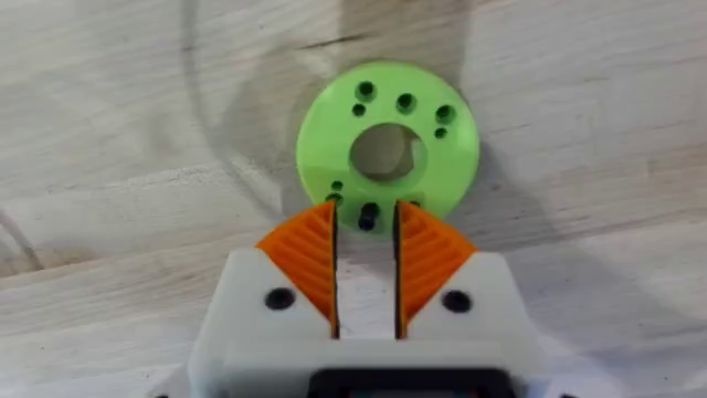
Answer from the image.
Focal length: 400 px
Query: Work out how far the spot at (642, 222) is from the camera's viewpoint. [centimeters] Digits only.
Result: 23.2
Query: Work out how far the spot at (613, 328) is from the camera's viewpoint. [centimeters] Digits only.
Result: 26.6
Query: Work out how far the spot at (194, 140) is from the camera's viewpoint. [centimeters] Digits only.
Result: 21.5
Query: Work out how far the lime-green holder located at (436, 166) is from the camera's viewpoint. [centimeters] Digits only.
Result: 19.7
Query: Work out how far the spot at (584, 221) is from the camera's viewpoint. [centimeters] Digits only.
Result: 23.2
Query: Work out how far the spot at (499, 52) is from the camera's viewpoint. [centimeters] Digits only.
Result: 19.4
